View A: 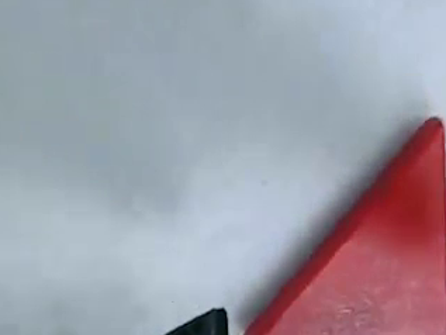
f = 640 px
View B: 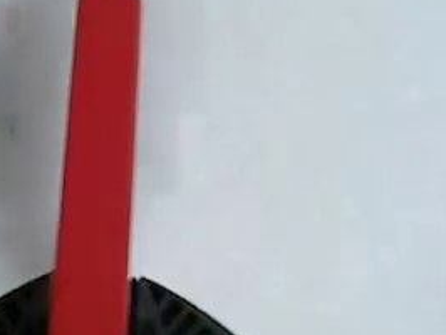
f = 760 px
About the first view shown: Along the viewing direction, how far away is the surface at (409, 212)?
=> 165 millimetres
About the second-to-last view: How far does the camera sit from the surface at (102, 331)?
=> 152 millimetres
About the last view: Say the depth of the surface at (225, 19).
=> 153 millimetres
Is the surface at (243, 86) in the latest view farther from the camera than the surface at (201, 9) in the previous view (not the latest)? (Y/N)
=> Y
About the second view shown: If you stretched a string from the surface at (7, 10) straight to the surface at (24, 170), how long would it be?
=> 33 millimetres
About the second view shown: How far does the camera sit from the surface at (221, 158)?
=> 165 millimetres
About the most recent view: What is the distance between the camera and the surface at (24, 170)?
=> 154 millimetres
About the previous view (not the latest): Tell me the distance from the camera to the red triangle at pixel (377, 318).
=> 173 millimetres
